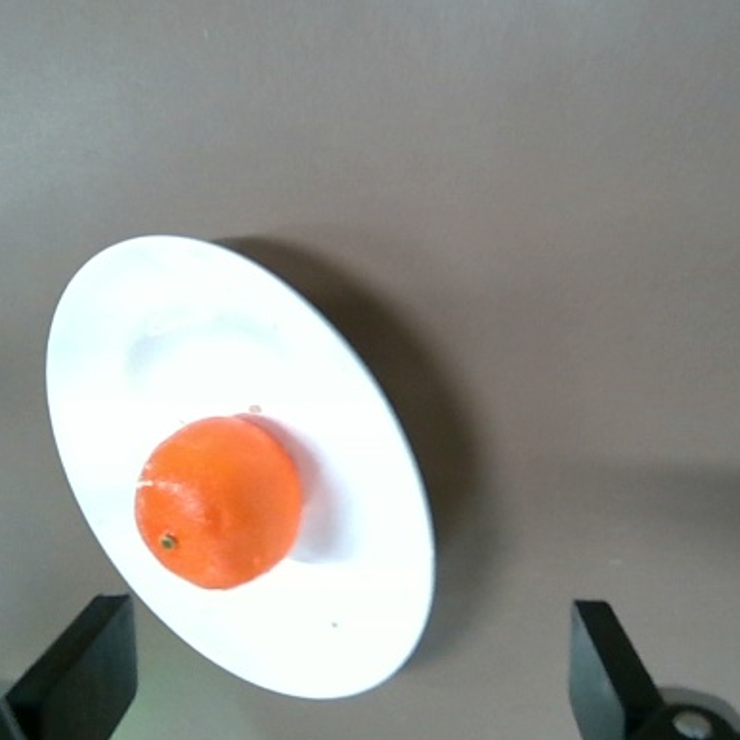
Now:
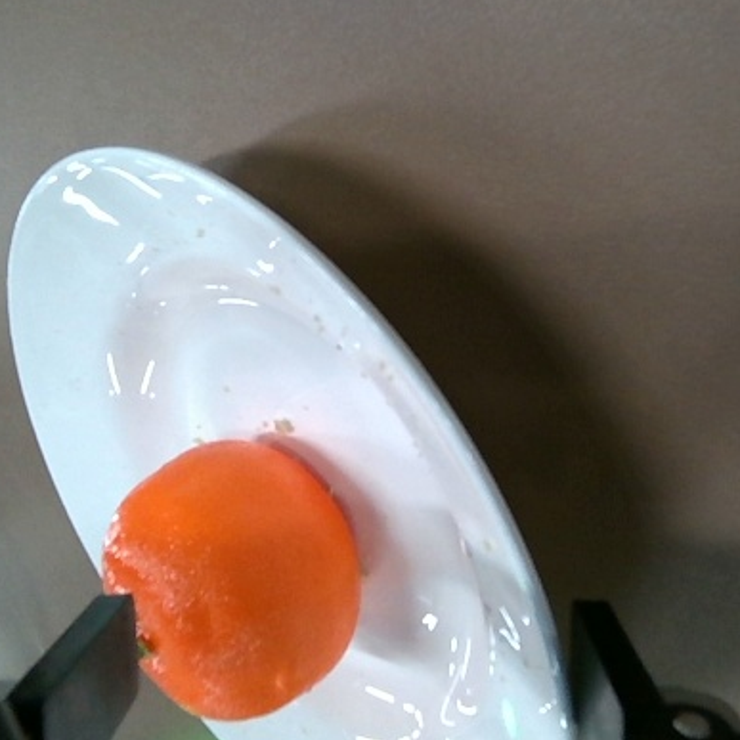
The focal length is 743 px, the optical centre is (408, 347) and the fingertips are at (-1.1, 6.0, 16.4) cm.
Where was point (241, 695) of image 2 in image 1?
[233, 567]
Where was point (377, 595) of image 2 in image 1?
[310, 515]
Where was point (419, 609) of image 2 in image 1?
[339, 522]
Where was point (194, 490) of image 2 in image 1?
[208, 443]
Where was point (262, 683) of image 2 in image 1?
[247, 561]
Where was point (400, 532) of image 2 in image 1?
[331, 474]
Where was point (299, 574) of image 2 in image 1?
[272, 497]
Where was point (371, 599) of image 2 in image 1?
[307, 518]
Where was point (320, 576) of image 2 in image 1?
[283, 499]
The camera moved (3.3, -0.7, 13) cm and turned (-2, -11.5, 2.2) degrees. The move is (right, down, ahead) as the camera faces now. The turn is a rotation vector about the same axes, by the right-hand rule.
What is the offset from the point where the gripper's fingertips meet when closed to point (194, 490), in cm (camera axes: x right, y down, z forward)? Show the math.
Same point in image 1: (208, 443)
Lens distortion: small
Corrected for the turn = (208, 443) rotated by (2, 11.5, -2.2) degrees = (365, 419)
Parallax in x = 365 - 194 = 171 px
Pixels from centre = 365 - 408 = -43 px
Depth = (focal length · move right - pixels from centre · move ahead) / parallax = (743 · 3.3 - (-43) · 13) / 171 = (2451.9 - (-559)) / 171 = 3010.9 / 171 = 17.6 cm
Right of the camera = (x - centre x) · depth / focal length = (194 - 408) · 17.6 / 743 = -5.1 cm
Down from the camera = (y - centre y) · depth / focal length = (490 - 347) · 17.6 / 743 = 3.4 cm
Offset = (right, down, depth) - fingertips = (-5.1, 3.4, 17.6) - (-1.1, 6.0, 16.4) = (-4.0, -2.6, 1.2) cm
Between the fingers? no
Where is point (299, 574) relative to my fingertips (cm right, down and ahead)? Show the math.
Same point in image 1: (272, 497)
Lens distortion: small
Corrected for the turn = (272, 497) rotated by (2, 11.5, -2.2) degrees = (428, 470)
Parallax in x = 428 - 299 = 129 px
Pixels from centre = 428 - 408 = 20 px
Depth = (focal length · move right - pixels from centre · move ahead) / parallax = (743 · 3.3 - 20 · 13) / 129 = (2451.9 - 260) / 129 = 2191.9 / 129 = 17.0 cm
Right of the camera = (x - centre x) · depth / focal length = (299 - 408) · 17.0 / 743 = -2.5 cm
Down from the camera = (y - centre y) · depth / focal length = (574 - 347) · 17.0 / 743 = 5.2 cm
Offset = (right, down, depth) - fingertips = (-2.5, 5.2, 17.0) - (-1.1, 6.0, 16.4) = (-1.4, -0.8, 0.6) cm
Between the fingers? maybe
